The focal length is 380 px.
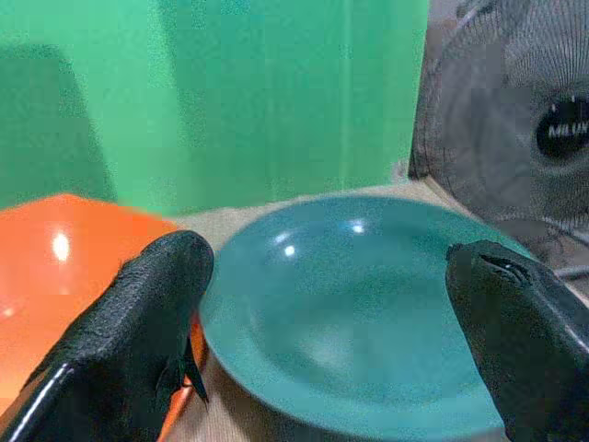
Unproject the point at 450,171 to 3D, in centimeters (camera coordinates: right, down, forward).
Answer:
(26.2, -8.6, 63.4)

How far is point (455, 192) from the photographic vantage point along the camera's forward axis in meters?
0.665

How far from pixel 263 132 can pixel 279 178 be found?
0.054m

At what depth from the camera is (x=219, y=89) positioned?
0.347m

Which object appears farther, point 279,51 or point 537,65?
point 537,65

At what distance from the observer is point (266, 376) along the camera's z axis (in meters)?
0.192

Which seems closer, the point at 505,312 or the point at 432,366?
the point at 505,312

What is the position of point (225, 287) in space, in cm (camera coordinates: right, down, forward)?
(-4.8, 4.4, 25.3)

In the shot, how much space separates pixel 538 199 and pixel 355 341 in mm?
597

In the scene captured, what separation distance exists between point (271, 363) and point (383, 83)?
29.7 centimetres

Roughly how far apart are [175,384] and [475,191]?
675mm

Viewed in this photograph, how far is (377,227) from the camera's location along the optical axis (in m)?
0.314

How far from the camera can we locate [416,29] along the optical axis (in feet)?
1.170

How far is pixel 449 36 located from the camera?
1.784 feet

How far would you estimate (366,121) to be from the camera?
0.396m

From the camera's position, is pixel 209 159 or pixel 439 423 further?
pixel 209 159

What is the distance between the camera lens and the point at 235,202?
408 mm

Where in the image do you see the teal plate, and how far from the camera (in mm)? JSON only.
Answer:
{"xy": [354, 305], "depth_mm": 250}
